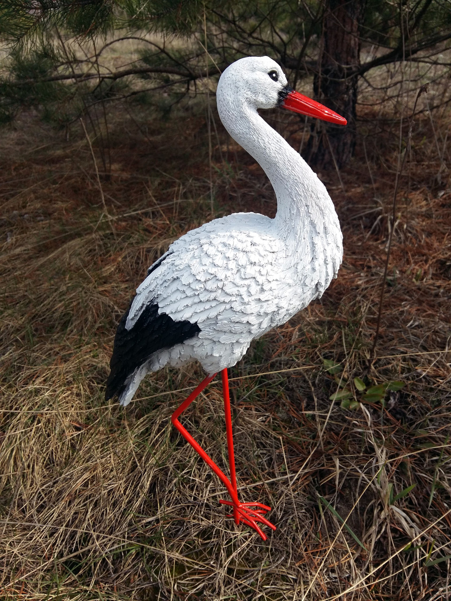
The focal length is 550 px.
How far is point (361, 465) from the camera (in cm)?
103.8
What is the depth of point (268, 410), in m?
1.18
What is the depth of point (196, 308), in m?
0.81
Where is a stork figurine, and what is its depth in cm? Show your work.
Position in the image: (235, 265)
Edges: (181, 431), (282, 71)
Apparent size = sqrt((282 - 181)**2 + (431 - 71)**2) = 374 px
True size ~ 56.0 cm
Distance = focal length * true size / apparent size = 550 * 56.0 / 374 = 82.4 cm
